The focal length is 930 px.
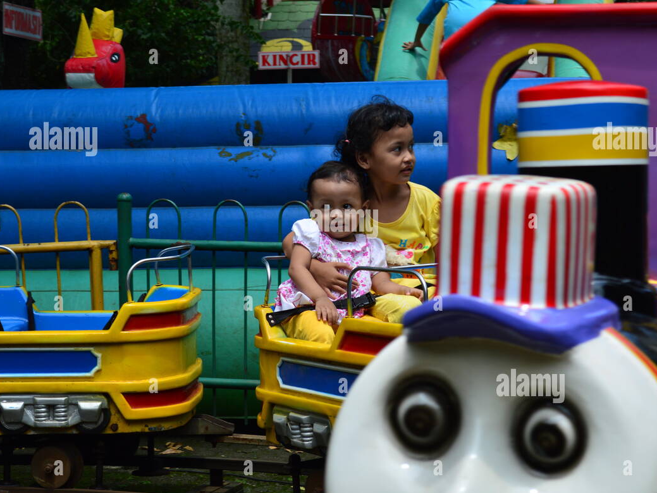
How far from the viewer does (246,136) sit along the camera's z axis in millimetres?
5630

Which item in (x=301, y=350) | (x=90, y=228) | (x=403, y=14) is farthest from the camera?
(x=403, y=14)

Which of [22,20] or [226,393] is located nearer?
[226,393]

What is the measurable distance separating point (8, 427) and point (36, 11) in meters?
4.92

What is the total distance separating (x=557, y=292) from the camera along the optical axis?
3.92 feet

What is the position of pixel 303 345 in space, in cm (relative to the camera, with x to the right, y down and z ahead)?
(-8, 32, 300)

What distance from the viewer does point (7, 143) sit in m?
5.88

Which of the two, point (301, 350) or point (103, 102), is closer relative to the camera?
point (301, 350)

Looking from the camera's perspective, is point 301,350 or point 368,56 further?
point 368,56

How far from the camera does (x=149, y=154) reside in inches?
223

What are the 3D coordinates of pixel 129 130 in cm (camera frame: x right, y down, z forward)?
(-122, -71, 573)

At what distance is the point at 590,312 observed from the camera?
1.21 meters

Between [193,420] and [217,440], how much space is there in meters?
0.16

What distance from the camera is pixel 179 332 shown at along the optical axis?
3.58 m

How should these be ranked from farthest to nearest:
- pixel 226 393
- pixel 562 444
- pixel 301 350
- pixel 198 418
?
1. pixel 226 393
2. pixel 198 418
3. pixel 301 350
4. pixel 562 444

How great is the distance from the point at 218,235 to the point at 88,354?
2.16 meters

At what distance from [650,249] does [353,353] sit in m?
1.24

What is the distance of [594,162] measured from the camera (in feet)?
4.88

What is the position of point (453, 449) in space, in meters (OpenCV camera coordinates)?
(0.16, 0.27, 1.22)

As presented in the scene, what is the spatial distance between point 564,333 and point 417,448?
0.25 metres

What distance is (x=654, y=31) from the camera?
1775 millimetres

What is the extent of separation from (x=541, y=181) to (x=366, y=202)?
2165mm

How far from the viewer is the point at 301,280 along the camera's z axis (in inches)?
128
